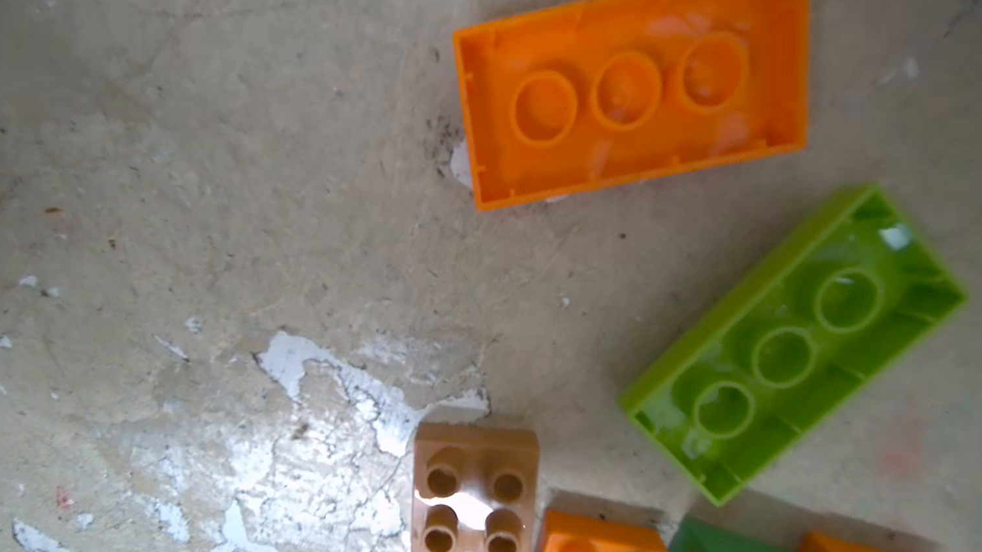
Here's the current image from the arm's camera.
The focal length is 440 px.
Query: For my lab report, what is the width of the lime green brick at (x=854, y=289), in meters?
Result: About 0.033 metres, judging by the image.
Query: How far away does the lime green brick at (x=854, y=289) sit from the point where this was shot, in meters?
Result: I'd say 0.094 metres.
